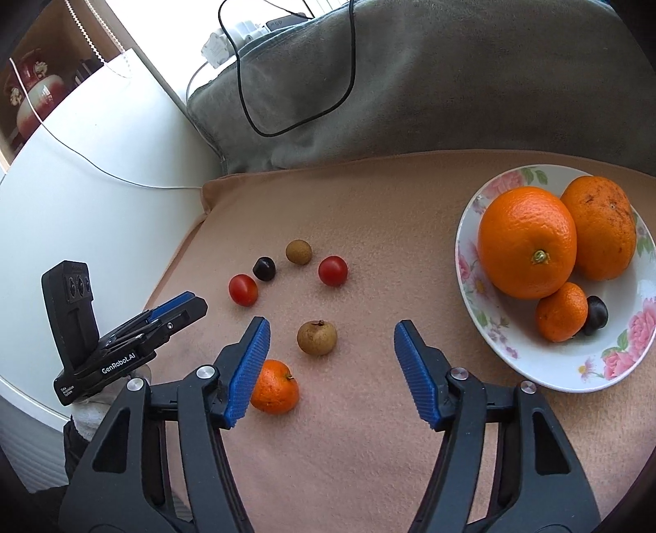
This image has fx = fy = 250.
Looking through the camera, pixel (300, 380) is about 18.0 centimeters away.
Ranking pixel (304, 294) and pixel (292, 231) by depth, the farther comes out as pixel (292, 231).
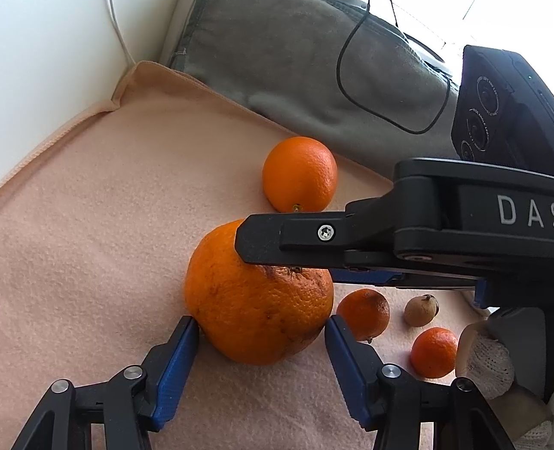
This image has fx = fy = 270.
Looking through the camera, pixel (229, 298) is about 9.8 centimeters away.
Ranking pixel (389, 138) and pixel (232, 293) by depth, the farther comes out as pixel (389, 138).
